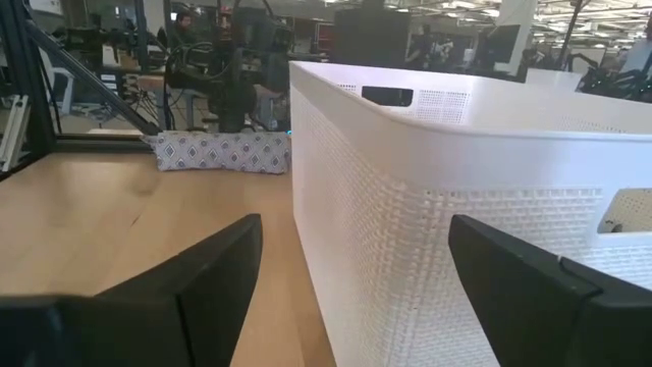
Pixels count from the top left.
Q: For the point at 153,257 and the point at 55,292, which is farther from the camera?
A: The point at 153,257 is farther.
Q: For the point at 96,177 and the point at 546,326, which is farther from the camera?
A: The point at 96,177 is farther.
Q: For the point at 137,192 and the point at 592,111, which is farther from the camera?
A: The point at 137,192 is farther.
